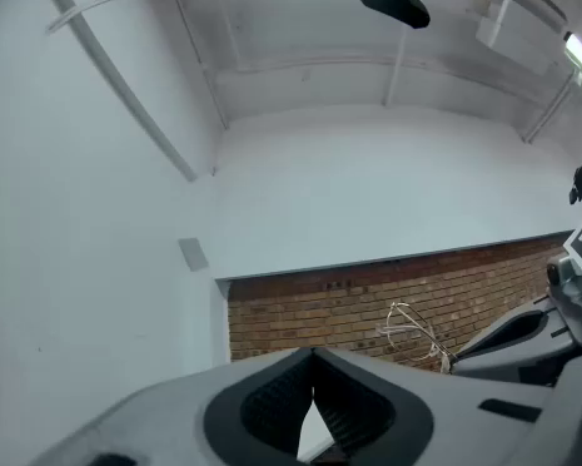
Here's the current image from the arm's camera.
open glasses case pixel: No open glasses case visible.
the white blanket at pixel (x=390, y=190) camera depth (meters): White blanket not found.
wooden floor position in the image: Not in view.
